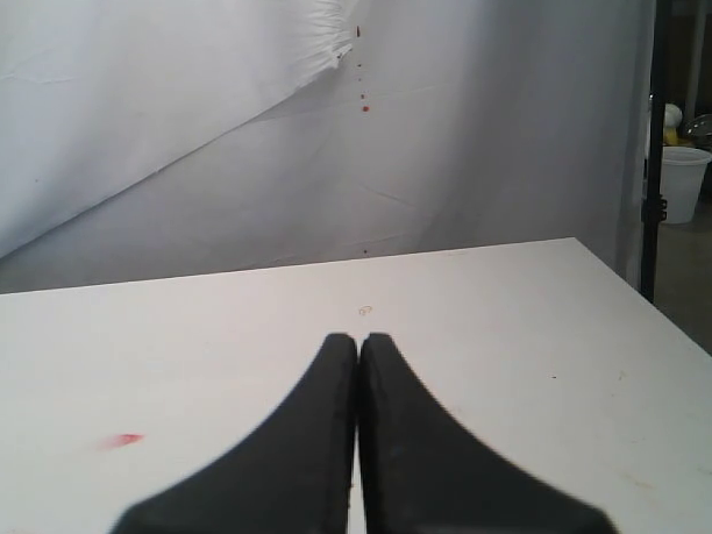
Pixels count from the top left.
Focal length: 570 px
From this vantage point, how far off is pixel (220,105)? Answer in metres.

0.959

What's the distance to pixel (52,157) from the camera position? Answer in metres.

0.966

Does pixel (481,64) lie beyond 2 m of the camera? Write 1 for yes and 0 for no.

0

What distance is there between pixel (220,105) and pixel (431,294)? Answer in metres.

0.538

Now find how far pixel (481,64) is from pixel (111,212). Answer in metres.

0.703

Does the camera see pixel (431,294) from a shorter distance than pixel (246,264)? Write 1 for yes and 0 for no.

1

